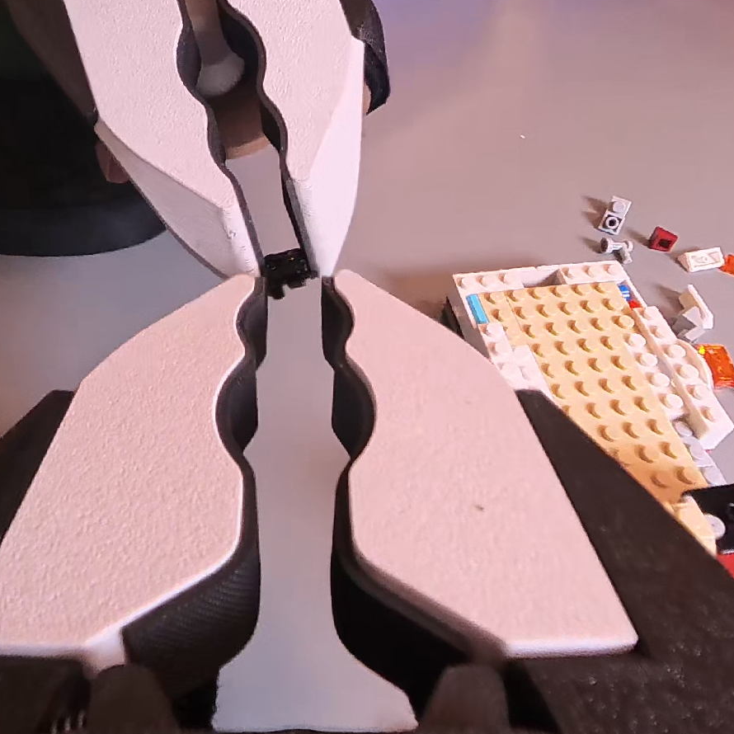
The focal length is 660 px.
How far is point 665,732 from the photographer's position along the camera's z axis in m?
0.062

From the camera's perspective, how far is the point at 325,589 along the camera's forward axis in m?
0.190

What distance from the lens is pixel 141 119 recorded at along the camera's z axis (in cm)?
14.3

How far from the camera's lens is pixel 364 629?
2.98 inches

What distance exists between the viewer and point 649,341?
0.231 meters

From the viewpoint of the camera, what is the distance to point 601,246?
0.286m

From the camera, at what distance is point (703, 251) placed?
285mm

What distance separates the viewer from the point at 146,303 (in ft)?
0.795

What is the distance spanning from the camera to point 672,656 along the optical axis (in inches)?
2.68
